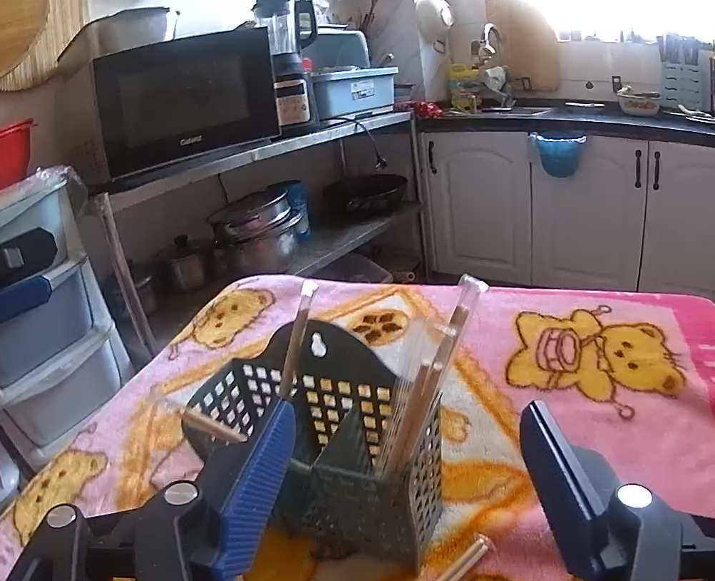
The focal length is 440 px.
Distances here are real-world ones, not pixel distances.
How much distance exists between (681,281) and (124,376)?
5.535ft

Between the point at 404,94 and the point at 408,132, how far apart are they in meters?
0.195

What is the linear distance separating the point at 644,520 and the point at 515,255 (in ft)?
5.292

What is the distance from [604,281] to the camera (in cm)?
139.2

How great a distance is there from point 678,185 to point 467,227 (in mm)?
812

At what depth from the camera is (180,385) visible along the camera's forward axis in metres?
0.534

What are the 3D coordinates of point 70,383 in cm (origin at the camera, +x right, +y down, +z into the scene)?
(-59.4, 18.2, 74.1)

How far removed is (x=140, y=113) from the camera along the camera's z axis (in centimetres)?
74.9

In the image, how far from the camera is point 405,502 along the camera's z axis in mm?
228

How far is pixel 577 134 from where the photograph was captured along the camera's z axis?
1228mm

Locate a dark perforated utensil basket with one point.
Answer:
(341, 458)

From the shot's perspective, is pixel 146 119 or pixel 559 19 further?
pixel 559 19

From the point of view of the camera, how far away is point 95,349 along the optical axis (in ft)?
2.585

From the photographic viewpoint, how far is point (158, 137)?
2.574 feet

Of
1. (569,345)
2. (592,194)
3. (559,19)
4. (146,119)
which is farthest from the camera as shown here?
(559,19)

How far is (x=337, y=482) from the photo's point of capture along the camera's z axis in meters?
0.249

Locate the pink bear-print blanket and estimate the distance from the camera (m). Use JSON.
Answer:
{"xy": [661, 437], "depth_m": 0.316}

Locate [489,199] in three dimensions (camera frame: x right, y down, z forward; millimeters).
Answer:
(478, -337, 1529)

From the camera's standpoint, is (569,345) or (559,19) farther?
(559,19)
